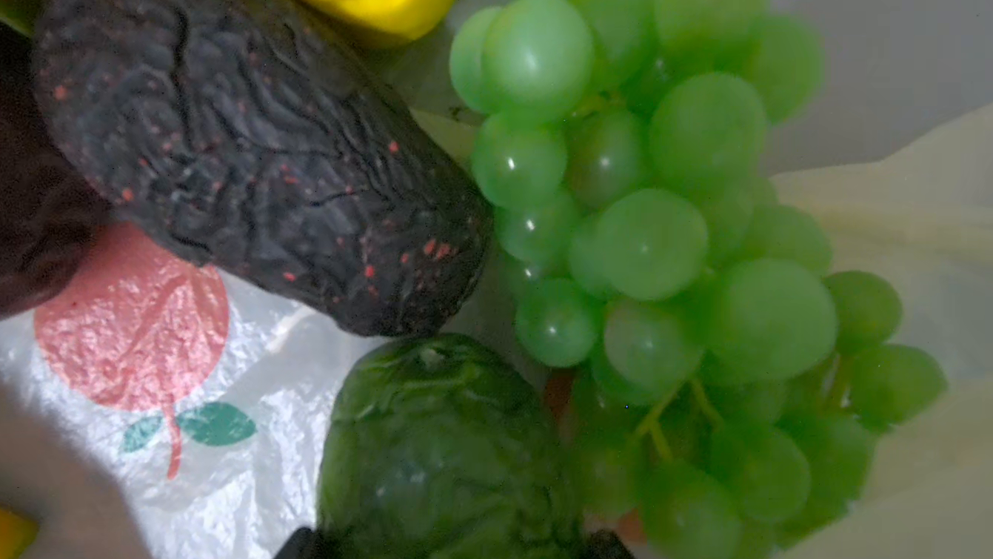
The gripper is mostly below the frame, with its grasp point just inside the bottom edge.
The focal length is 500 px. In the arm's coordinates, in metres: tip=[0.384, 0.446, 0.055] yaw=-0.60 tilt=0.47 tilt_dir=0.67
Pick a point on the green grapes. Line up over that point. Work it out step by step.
Green grapes: at (662, 207)
Spot straight below the gripper: (451, 550)
Offset right in the picture ≈ 0.033 m
Offset up in the picture ≈ 0.060 m
Picture right, in the arm's axes = (cos(yaw), sin(yaw)) = (cos(-0.60), sin(-0.60)) = (0.825, -0.565)
Picture up, in the arm's axes = (-sin(yaw), cos(yaw)) = (0.565, 0.825)
Move = offset right × picture right + offset up × picture up = 0.033 × (0.825, -0.565) + 0.060 × (0.565, 0.825) = (0.061, 0.031) m
New position = tip + move = (0.384, 0.446) + (0.061, 0.031) = (0.445, 0.477) m
Distance to move = √(0.061² + 0.031²) = 0.068 m
Lined up already (within 0.02 m)? 0.068 ≥ 0.02, so no
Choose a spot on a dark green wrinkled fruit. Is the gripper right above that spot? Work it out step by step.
Dark green wrinkled fruit: at (445, 461)
Spot straight below the gripper: (451, 550)
Offset right in the picture ≈ -0.003 m
Offset up in the picture ≈ 0.020 m
Picture right, in the arm's axes = (cos(yaw), sin(yaw)) = (cos(-0.60), sin(-0.60)) = (0.825, -0.565)
Picture up, in the arm's axes = (-sin(yaw), cos(yaw)) = (0.565, 0.825)
Move = offset right × picture right + offset up × picture up = -0.003 × (0.825, -0.565) + 0.020 × (0.565, 0.825) = (0.009, 0.018) m
New position = tip + move = (0.384, 0.446) + (0.009, 0.018) = (0.393, 0.464) m
Distance to move = √(0.009² + 0.018²) = 0.02012 m
Lined up (within 0.02 m)? 0.02012 ≥ 0.02, so no
